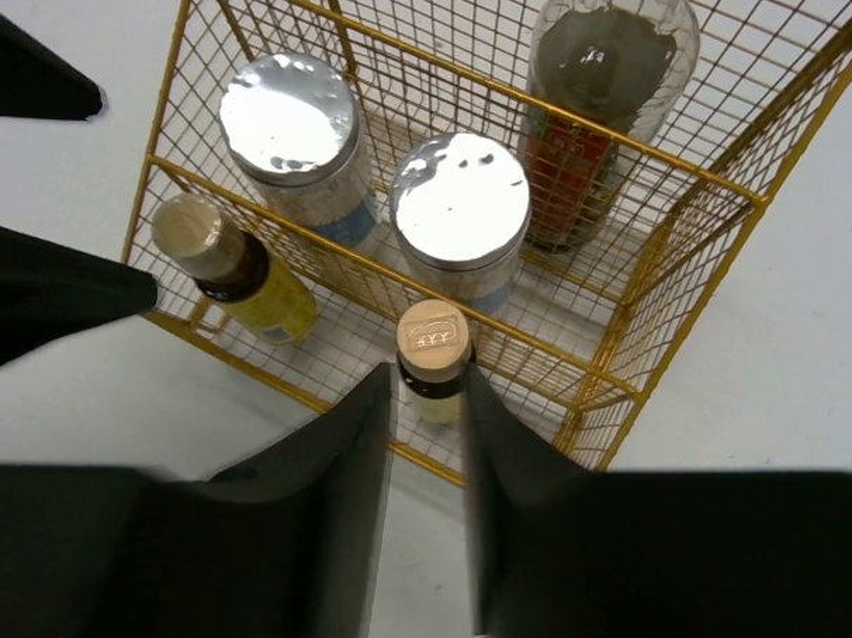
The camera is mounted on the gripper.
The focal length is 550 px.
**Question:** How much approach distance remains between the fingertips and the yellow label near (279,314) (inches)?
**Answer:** 4.1 inches.

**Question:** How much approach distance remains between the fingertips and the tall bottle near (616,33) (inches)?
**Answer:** 4.7 inches.

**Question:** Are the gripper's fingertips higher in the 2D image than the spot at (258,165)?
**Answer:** No.

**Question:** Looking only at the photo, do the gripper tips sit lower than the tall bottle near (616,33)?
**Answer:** Yes.

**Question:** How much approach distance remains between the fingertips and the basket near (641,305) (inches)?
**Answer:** 5.9 inches.

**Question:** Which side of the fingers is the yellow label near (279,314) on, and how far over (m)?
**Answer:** Left: 0.086 meters.

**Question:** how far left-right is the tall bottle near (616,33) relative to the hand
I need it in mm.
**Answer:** Right: 65 millimeters.

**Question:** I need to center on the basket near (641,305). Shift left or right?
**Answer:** Right.

